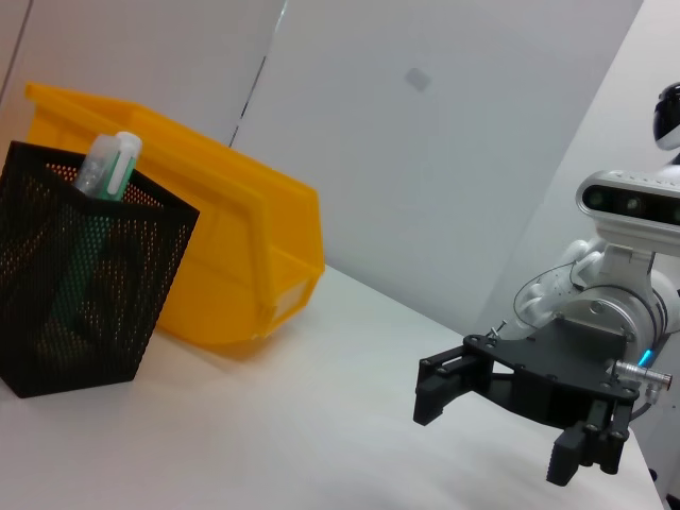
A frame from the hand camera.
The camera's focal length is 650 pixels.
- point (377,301) range from camera: 782 millimeters
- point (379,281) range from camera: 869 millimeters
- point (532,37) range from camera: 782 millimeters
- point (73,132) range from camera: 445 millimeters
- point (418,176) range from camera: 840 millimeters
